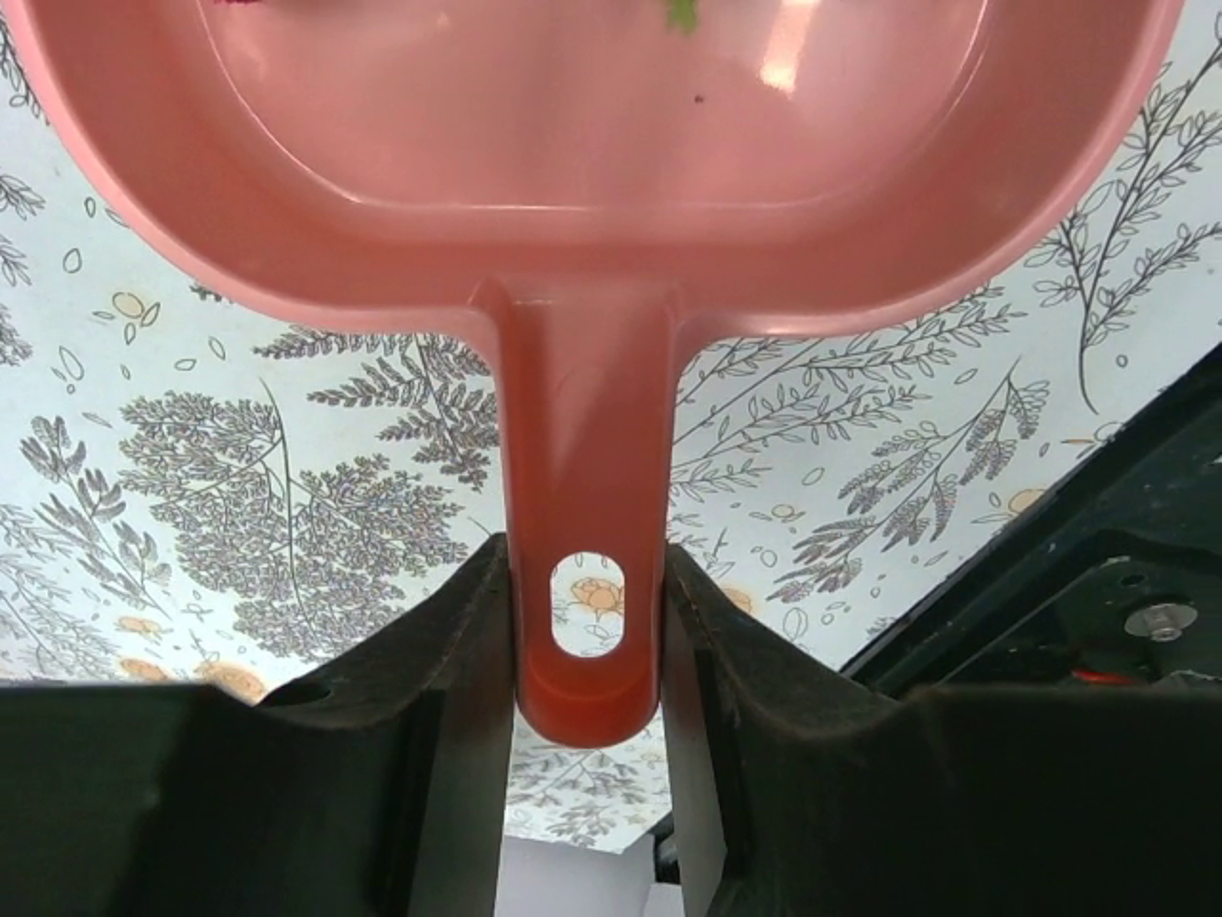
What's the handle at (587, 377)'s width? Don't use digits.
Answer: twenty-six millimetres
